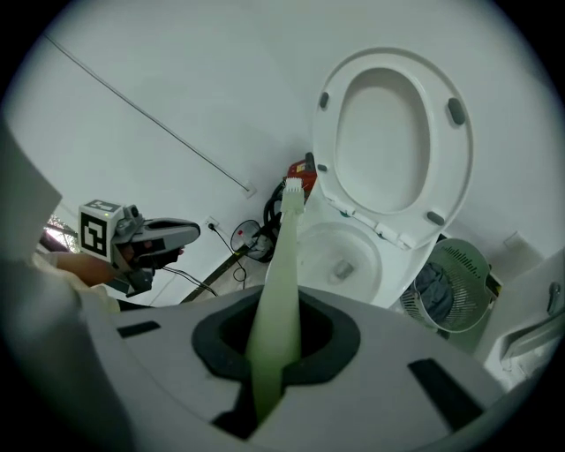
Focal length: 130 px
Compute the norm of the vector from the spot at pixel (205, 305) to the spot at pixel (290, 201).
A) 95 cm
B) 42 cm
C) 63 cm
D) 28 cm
D)
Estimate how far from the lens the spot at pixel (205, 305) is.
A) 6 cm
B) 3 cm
A)
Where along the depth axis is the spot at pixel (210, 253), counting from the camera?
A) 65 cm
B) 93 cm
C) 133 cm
B)
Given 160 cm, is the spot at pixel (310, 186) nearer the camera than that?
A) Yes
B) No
A)
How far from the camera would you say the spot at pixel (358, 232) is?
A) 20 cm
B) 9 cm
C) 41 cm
C)
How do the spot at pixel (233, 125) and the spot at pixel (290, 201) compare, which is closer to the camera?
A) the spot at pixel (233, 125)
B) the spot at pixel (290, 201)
B)
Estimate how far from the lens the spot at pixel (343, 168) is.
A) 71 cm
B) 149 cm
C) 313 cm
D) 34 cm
D)
